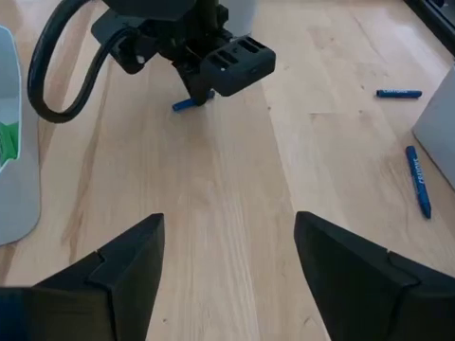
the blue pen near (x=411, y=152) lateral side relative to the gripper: right
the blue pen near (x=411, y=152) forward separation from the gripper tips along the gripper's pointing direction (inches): 8
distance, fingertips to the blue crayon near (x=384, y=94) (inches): 14
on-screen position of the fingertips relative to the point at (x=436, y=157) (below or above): below
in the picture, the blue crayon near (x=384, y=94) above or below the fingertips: above
